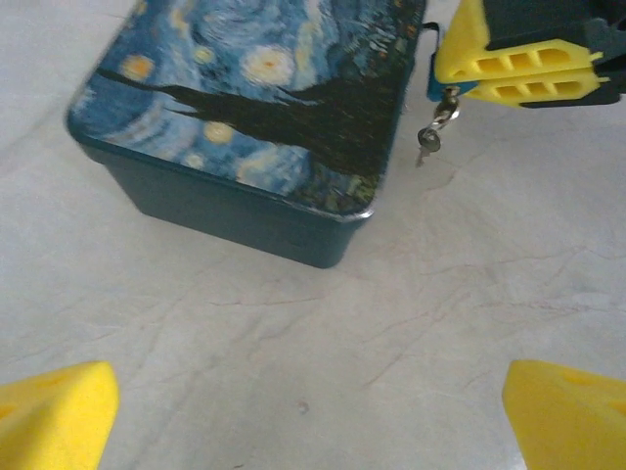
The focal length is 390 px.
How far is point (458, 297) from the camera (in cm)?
21.3
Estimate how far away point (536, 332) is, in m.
0.21
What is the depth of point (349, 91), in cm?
16.4
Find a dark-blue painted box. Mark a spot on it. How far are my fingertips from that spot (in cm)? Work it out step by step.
Where the fingertips would meet: pixel (310, 381), depth ≈ 9.3 cm
Dark-blue painted box: pixel (240, 117), depth ≈ 15.7 cm
Ahead = object depth − fingertip depth = 15.7 − 9.3 = 6.4 cm
Right of the fingertips ≈ -2.8 cm
Down from the fingertips ≈ -8.4 cm
Distance = √(ahead² + right² + down²) = √(6.4² + (-2.8)² + (-8.4)²) = 10.9 cm
